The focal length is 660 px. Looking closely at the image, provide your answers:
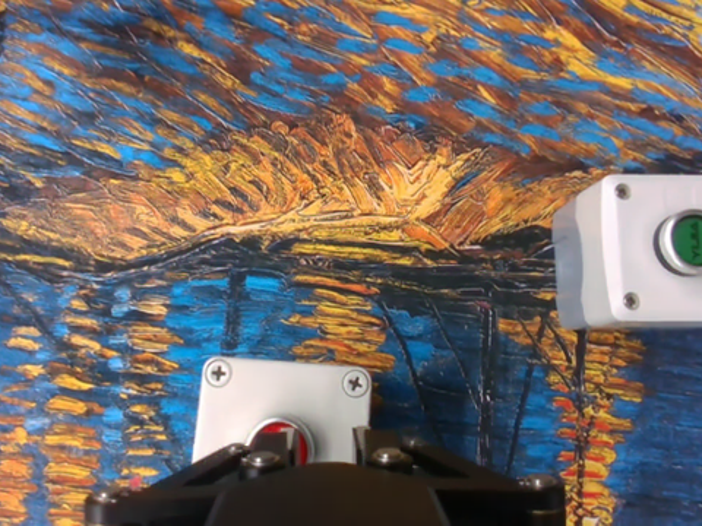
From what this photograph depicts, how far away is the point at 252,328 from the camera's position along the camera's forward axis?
372 millimetres

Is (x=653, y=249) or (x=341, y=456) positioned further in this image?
(x=653, y=249)

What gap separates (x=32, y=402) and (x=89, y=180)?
129 millimetres

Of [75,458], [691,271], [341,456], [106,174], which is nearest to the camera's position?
[341,456]

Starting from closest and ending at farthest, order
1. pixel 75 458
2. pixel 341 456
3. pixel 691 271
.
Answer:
pixel 341 456
pixel 691 271
pixel 75 458

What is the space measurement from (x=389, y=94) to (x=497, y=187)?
0.086 meters

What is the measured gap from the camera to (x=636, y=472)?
367 mm

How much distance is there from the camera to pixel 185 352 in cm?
36.9

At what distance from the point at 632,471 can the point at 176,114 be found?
32.9 cm

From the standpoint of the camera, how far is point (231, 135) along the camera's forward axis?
39.0cm

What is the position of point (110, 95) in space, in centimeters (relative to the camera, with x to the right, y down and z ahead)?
(-14.3, -10.0, 39.2)

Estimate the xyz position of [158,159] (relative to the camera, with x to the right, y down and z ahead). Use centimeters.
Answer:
(-11.3, -6.1, 38.6)

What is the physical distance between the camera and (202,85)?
395 mm

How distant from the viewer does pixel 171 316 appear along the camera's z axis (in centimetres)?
37.2

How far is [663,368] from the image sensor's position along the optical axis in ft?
1.237

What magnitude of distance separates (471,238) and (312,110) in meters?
0.122

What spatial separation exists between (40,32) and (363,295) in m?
0.251

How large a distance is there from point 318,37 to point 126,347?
0.215 m

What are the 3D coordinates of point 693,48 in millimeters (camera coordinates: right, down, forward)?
(210, -131, 410)

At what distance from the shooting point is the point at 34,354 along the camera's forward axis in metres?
0.366

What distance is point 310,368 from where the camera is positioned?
11.33 inches

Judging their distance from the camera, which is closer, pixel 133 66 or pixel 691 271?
pixel 691 271

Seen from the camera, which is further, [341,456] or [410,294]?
[410,294]
